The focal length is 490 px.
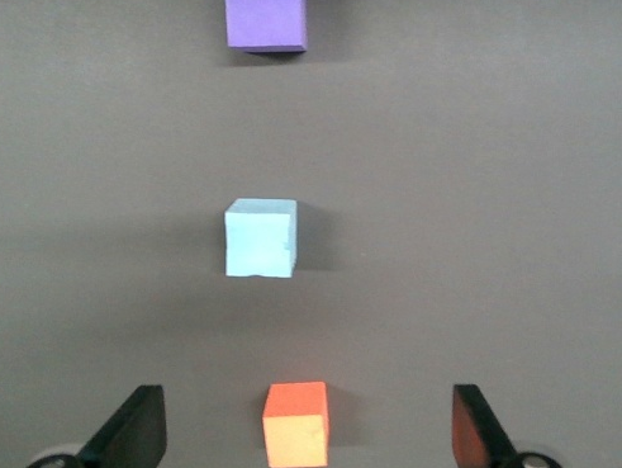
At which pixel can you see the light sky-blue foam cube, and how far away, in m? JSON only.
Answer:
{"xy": [259, 237], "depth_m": 0.441}

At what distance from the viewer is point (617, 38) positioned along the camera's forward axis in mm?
434

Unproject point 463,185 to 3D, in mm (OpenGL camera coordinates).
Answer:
(151, 48, -479)

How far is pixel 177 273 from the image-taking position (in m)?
0.523

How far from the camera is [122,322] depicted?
1.777 ft

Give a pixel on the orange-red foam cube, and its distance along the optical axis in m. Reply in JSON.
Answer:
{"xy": [297, 425], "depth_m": 0.495}

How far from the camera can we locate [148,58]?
1.533 ft

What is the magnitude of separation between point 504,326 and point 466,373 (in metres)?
0.067

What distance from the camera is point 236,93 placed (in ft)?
1.544

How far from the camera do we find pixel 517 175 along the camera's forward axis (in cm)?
47.2

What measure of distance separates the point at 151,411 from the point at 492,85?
1.385ft

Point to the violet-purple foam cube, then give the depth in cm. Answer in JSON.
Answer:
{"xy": [264, 8], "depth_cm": 39.5}

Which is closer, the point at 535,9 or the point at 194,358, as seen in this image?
the point at 535,9

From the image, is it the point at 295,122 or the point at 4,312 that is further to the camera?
the point at 4,312

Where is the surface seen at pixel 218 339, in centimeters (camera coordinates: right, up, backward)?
(-10.0, -11.5, -54.0)

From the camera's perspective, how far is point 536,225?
0.484 meters

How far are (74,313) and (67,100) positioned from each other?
0.226 m

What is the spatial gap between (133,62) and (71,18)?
0.068m

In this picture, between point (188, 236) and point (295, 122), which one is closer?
point (295, 122)

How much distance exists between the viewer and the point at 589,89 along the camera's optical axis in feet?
1.467
